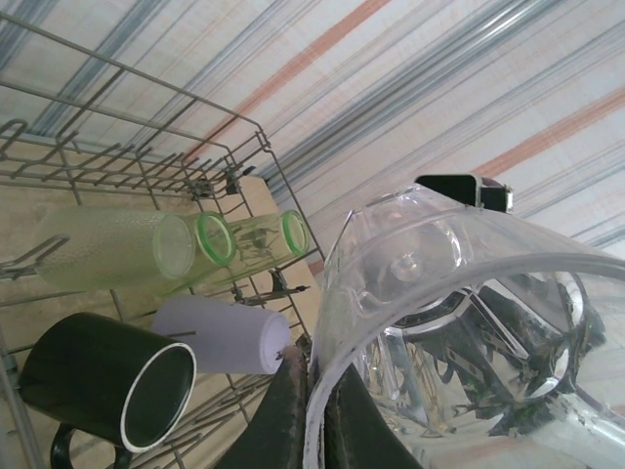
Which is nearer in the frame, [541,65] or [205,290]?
[205,290]

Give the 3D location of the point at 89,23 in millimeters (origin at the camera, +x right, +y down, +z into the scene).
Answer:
(-224, -213, 385)

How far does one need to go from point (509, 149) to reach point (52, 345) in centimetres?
82.7

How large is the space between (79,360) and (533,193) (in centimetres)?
81.5

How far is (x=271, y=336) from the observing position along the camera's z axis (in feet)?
1.215

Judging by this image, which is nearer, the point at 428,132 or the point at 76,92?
the point at 76,92

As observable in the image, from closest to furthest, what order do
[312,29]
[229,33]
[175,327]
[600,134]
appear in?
1. [175,327]
2. [229,33]
3. [312,29]
4. [600,134]

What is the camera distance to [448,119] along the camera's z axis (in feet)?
2.701

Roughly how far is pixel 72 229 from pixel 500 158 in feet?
2.551

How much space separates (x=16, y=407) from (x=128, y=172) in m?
0.338

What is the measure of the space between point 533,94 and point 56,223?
84.4 centimetres

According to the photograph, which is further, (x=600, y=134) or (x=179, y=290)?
(x=600, y=134)

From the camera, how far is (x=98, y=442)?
0.342 meters

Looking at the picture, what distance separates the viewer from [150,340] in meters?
0.286

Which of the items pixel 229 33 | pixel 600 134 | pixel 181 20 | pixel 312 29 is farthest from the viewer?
pixel 600 134

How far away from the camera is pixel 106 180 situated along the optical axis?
1.639 ft

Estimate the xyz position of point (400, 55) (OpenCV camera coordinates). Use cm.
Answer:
(18.2, -34.9, 74.7)

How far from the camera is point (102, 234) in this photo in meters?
0.304

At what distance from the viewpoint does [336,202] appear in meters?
0.931

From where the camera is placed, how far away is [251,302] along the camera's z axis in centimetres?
56.5

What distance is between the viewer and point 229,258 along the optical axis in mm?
427

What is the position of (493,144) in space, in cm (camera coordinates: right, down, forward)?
(38.7, -18.4, 79.2)

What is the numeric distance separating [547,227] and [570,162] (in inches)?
5.22
